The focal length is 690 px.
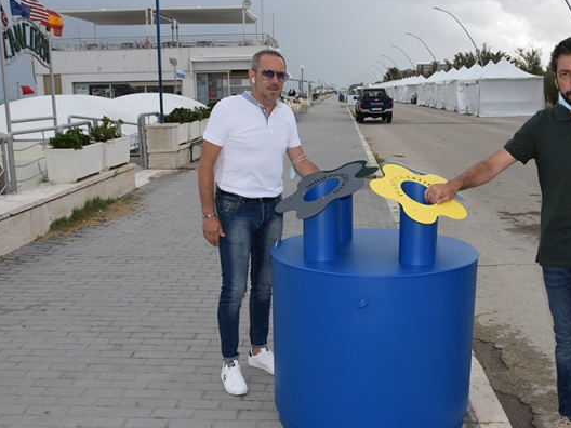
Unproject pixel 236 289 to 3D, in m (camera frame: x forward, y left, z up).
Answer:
(3.87, 0.27, -0.42)

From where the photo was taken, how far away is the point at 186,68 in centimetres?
5007

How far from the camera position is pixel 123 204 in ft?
35.4

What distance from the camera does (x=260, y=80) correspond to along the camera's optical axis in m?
3.72

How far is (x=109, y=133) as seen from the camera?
36.7 feet

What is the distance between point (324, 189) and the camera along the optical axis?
3428mm

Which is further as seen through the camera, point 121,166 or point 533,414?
point 121,166

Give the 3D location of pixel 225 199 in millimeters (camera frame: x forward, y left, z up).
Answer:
(3824, 327, 80)

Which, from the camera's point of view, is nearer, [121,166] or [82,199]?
[82,199]

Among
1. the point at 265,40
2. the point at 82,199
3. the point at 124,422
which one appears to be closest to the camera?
the point at 124,422

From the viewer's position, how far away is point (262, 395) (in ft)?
13.1

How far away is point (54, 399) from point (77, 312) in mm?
1638

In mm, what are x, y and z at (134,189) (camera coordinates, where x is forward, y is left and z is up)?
(12248, 2615, 420)

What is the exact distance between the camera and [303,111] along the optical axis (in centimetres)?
4779

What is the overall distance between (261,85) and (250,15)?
55.9m

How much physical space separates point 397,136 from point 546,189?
73.7ft

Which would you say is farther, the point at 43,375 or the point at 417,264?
the point at 43,375

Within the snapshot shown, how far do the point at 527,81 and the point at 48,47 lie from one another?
32.5 meters

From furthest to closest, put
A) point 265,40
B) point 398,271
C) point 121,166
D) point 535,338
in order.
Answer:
point 265,40, point 121,166, point 535,338, point 398,271

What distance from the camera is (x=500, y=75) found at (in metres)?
38.1

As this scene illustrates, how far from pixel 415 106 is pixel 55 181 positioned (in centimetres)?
5579

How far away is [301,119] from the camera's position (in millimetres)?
38366

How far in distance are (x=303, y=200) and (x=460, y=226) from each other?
6112mm
